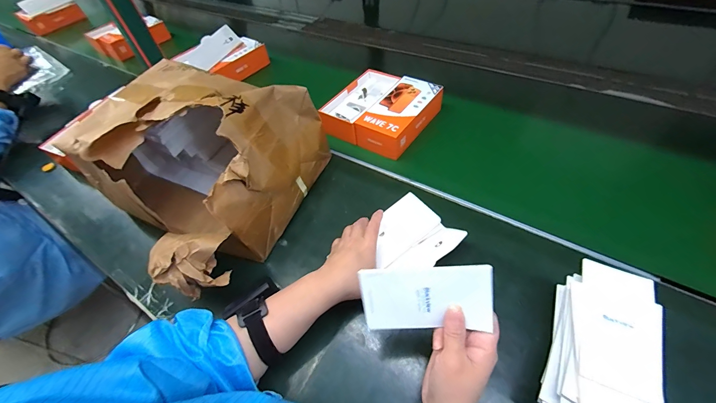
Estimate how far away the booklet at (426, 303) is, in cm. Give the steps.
Edges: (361, 300), (493, 297)
Real size ≈ 12.6 cm
Size in the image = √((493 - 361)² + (300 - 297)²) = 132 px
Focal length ≈ 310 px
Depth = focal length × real size / size in the image = 310 × 12.6 / 132 = 29.6 cm
